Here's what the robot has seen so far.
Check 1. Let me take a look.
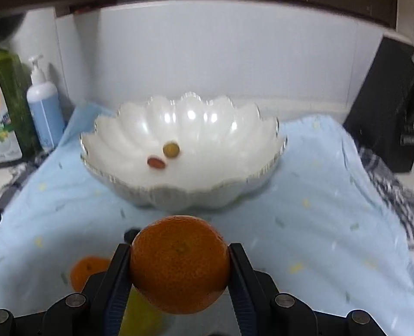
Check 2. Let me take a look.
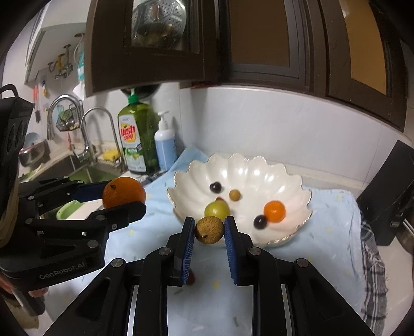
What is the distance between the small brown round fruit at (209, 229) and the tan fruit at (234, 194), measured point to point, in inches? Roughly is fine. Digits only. 10
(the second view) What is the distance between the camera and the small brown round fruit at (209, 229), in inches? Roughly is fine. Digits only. 4
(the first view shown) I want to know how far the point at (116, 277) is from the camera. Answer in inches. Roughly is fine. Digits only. 3
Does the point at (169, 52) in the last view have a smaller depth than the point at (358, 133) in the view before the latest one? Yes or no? yes
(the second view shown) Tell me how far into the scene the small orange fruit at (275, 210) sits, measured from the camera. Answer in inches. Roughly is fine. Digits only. 11
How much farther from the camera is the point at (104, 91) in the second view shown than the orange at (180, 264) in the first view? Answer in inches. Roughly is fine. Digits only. 4
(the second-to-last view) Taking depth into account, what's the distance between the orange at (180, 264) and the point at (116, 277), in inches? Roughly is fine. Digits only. 1
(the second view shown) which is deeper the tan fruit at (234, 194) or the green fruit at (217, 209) tan fruit
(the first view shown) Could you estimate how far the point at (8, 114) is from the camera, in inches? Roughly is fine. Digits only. 14
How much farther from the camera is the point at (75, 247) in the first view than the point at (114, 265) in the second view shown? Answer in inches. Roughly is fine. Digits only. 8
